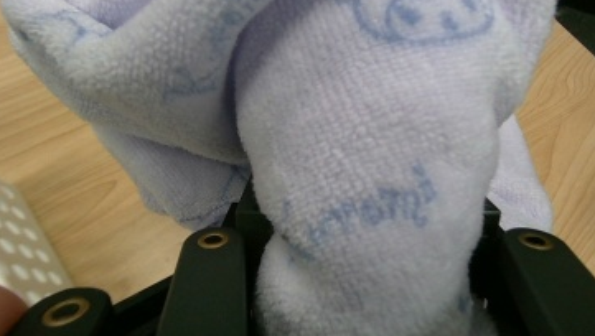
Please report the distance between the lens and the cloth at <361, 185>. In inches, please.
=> 2.4 in.
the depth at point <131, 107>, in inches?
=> 2.7 in.
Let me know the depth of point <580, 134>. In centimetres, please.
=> 29.0 cm.
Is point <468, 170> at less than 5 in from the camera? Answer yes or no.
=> Yes.
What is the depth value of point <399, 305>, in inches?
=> 2.4 in.
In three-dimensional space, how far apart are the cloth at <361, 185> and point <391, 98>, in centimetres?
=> 1.6 cm.
